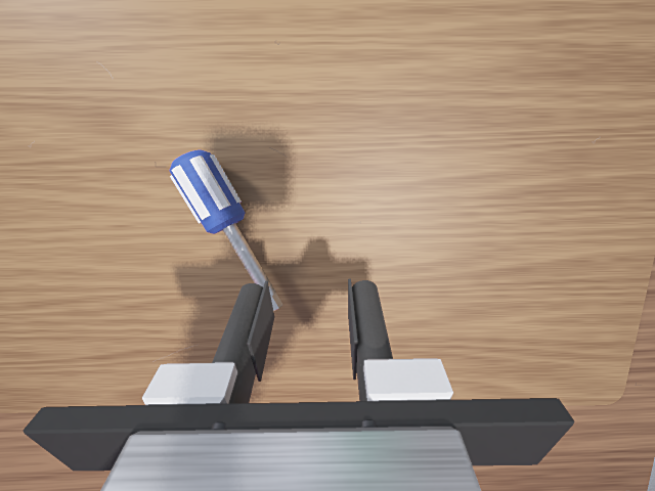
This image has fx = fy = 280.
Is the gripper lined up with the screwdriver at (217, 207) to within 3 cm?
No

How far does the spot at (2, 349) sit to either side of the jaws?
23.4 cm to the left

How far forward along the tool axis does the screwdriver at (217, 207) sit relative to the gripper's fingertips?
6.5 cm

Pick whichever of the spot at (611, 84) and the spot at (289, 369) is closer to the fingertips.
The spot at (289, 369)

Forward gap along the gripper's pointing direction between gripper tips and the spot at (2, 349)?
4.8 cm

